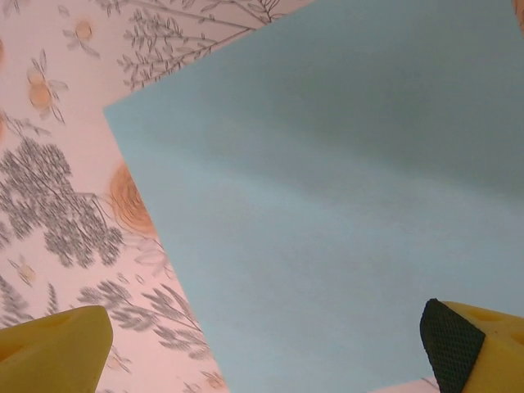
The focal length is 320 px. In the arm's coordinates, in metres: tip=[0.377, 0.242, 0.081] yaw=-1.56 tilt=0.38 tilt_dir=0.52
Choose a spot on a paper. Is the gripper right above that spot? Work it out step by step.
Paper: pixel (328, 168)
Going straight down, the gripper lands at: (292, 251)
Error right in the picture: about 0.017 m
Error up in the picture: about 0.042 m
Picture right, in the arm's axes = (cos(yaw), sin(yaw)) = (cos(-1.56), sin(-1.56)) = (0.011, -1.000)
Picture up, in the arm's axes = (-sin(yaw), cos(yaw)) = (1.000, 0.011)
Move = error right * picture right + error up * picture up = 0.017 * (0.011, -1.000) + 0.042 * (1.000, 0.011) = (0.042, -0.017) m
Target = tip + move = (0.377, 0.242) + (0.042, -0.017) = (0.419, 0.225) m
Distance to move = sqrt(0.042^2 + (-0.017)^2) = 0.045 m
Lined up (within 0.02 m)? 0.045 >= 0.02, so no
